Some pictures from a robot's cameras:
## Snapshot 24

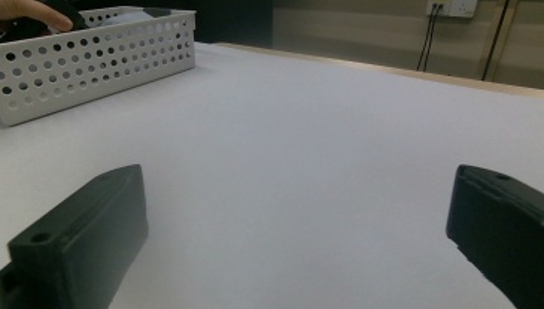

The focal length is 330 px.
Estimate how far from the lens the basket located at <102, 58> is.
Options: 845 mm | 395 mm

395 mm

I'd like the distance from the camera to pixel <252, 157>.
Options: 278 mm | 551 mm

278 mm

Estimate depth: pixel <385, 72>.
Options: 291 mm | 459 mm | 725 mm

459 mm

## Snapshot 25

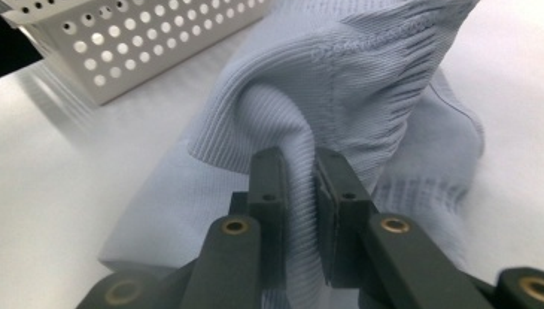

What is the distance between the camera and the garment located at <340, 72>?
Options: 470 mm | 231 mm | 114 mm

114 mm

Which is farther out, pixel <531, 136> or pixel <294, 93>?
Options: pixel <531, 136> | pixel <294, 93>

pixel <531, 136>

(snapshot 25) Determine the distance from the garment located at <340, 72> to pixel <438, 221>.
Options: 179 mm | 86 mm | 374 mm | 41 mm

86 mm

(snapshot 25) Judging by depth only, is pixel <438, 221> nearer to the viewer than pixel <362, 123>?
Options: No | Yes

No

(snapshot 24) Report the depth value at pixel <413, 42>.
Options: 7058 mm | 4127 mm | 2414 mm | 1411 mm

1411 mm

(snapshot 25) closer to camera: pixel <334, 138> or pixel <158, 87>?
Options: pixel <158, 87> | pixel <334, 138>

pixel <334, 138>

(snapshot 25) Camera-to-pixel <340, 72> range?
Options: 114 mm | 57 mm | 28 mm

114 mm

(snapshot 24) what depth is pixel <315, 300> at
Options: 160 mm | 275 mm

160 mm

